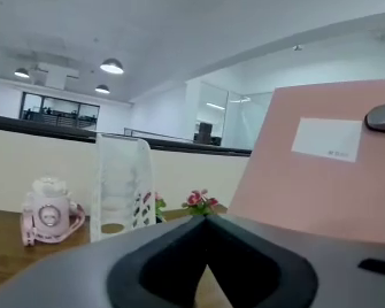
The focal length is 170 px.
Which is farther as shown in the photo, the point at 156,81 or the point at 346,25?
the point at 156,81

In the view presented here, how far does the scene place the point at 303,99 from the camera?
0.24 metres

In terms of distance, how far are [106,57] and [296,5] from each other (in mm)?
5798

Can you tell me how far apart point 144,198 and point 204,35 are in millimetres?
2954

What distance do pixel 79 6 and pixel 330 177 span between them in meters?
4.82

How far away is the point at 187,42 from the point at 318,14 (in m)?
2.44

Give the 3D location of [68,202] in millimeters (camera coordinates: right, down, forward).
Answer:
(-334, 138, 421)

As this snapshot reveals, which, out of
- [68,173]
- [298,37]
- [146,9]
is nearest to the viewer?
[68,173]

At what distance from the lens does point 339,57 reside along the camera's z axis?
7.181ft

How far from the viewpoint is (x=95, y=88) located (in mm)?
5352

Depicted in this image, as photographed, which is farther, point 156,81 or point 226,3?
point 156,81

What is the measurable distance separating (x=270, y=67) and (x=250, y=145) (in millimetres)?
1919

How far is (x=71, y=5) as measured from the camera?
2.54 m

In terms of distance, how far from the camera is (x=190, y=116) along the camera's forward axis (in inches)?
142.47

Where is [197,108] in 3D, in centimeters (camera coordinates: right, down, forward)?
(9.6, -97.4, 363.8)

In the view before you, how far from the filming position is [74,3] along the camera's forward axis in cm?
251.5

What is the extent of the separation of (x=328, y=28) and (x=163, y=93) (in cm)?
402.9

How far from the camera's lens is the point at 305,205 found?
18.3 cm

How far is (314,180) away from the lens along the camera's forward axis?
187 millimetres

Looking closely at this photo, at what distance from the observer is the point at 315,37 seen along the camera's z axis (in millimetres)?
1150

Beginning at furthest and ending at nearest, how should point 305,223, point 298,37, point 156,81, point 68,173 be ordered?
point 156,81 → point 298,37 → point 68,173 → point 305,223

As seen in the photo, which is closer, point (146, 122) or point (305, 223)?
point (305, 223)

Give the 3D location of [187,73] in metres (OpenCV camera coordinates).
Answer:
(-0.112, -1.436, 2.863)
